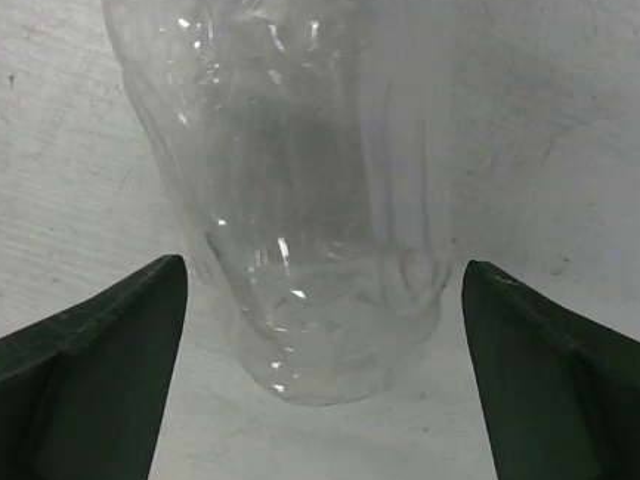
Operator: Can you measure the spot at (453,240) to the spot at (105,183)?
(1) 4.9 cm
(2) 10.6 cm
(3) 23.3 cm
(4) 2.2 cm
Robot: 2
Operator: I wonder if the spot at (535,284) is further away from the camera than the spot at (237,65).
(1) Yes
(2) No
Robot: 1
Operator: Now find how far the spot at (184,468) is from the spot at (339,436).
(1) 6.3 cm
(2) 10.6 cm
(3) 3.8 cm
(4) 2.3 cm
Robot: 1
